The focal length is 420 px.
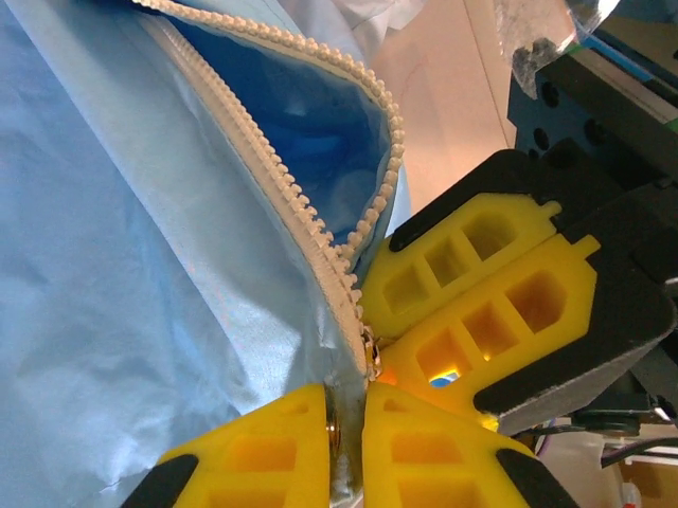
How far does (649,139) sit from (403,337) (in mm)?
67

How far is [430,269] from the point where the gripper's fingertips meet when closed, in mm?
37

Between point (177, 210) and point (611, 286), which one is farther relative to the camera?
point (177, 210)

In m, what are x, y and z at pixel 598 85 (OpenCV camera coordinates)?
(0.061, -0.040, 0.097)

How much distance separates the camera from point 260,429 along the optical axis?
72 millimetres

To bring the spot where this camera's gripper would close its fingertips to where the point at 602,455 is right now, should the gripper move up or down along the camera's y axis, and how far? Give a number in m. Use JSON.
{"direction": "down", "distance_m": 0.278}

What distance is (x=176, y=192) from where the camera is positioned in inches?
4.31

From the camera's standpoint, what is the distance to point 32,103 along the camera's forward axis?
166 mm

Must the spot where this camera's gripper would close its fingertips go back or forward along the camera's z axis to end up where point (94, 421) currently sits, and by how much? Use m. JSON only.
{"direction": "forward", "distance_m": 0.075}

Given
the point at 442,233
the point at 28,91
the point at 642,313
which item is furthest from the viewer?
the point at 28,91

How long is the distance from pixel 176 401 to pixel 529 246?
6.62 inches

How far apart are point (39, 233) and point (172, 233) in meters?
0.097

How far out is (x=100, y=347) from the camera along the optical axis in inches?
6.91

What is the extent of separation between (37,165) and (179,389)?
11.3 cm

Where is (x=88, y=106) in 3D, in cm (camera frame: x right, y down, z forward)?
(-7.0, -4.1, 11.5)

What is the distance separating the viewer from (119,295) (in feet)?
0.603

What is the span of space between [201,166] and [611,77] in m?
0.103

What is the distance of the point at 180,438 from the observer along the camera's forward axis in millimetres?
187

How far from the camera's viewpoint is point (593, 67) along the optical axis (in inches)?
3.94

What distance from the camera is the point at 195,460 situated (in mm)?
62

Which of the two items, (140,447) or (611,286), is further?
(140,447)

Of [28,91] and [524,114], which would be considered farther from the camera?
[28,91]

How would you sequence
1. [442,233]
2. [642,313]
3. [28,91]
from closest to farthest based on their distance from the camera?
1. [642,313]
2. [442,233]
3. [28,91]

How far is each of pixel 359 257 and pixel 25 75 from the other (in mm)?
160

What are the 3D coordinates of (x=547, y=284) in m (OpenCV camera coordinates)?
(0.042, 0.006, 0.084)

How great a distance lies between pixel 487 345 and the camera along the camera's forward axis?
89 millimetres

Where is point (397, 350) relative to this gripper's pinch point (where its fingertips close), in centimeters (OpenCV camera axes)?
(1.2, -1.3, 0.0)
